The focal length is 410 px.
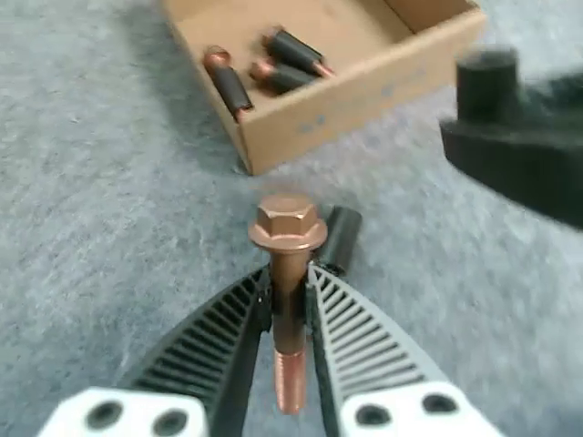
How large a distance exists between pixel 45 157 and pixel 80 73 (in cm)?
7.2

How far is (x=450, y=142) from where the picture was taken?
13.7cm

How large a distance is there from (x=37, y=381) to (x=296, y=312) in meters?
0.159

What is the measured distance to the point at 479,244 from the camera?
0.784 ft

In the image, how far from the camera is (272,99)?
295 mm

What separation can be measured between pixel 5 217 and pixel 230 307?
0.208 m

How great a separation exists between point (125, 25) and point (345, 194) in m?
0.220

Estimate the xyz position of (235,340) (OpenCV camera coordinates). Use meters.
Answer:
(-0.014, 0.029, 0.099)

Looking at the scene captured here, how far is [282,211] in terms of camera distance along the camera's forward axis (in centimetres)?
11.4

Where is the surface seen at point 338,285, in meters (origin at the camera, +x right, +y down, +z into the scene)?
(0.013, 0.019, 0.117)

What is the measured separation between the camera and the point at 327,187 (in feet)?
0.840

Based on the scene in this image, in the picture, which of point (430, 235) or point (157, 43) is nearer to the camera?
point (430, 235)

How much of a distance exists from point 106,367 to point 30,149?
0.507ft

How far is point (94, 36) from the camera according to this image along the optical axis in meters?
0.314

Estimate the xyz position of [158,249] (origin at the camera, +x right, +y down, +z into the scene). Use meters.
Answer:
(-0.077, 0.018, 0.238)

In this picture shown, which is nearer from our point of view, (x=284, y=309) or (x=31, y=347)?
(x=284, y=309)

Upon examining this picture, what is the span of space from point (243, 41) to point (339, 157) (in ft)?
0.401

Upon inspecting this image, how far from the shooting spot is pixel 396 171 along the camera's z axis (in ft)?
0.854

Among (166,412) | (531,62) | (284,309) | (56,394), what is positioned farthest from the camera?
(531,62)

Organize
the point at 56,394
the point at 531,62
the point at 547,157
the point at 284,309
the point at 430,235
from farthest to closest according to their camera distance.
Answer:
the point at 531,62 → the point at 430,235 → the point at 56,394 → the point at 284,309 → the point at 547,157

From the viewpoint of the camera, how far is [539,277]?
231 mm

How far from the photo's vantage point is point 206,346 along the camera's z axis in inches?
3.78

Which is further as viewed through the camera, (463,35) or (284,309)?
(463,35)
